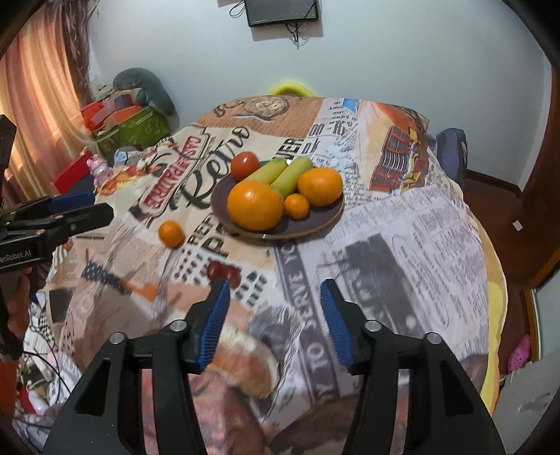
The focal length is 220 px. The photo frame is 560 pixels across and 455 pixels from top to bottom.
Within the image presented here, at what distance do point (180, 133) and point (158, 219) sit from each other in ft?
0.894

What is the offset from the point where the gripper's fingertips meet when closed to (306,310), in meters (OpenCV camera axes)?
(0.032, 0.042, 0.076)

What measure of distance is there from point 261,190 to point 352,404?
23.5 cm

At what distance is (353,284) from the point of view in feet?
0.714

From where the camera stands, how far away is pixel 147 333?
0.188 m

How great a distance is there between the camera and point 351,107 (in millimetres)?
471

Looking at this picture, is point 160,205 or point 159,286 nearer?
point 159,286

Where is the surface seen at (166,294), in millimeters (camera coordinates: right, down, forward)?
(-126, 74, 226)

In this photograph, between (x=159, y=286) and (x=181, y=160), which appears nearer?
(x=159, y=286)

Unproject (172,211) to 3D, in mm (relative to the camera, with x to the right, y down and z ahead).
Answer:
(-168, -34, 332)

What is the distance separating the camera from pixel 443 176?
0.329 m

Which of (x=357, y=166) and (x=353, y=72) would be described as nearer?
(x=357, y=166)

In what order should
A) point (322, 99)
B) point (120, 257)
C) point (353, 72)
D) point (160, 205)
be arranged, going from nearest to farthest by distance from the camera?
point (120, 257)
point (160, 205)
point (322, 99)
point (353, 72)

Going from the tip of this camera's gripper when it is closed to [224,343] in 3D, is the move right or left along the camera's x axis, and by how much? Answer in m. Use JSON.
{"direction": "left", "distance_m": 0.044}

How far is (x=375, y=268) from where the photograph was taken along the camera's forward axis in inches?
8.80

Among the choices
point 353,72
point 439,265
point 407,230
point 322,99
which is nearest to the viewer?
point 439,265

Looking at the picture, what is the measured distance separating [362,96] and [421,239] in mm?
1181

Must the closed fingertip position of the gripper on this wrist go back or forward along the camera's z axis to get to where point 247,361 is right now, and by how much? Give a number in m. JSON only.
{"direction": "forward", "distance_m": 0.030}

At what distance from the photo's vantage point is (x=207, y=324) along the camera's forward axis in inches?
2.98

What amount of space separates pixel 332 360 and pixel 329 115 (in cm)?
53.0

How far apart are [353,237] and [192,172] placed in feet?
1.038

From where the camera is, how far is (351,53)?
843 mm

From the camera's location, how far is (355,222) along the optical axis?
0.270 m

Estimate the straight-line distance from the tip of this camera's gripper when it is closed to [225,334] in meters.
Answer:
0.080

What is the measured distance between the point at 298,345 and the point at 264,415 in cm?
7.4

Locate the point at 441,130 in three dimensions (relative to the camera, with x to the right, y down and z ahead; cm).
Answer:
(109.6, -66.1, 97.6)

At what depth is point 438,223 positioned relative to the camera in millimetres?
246
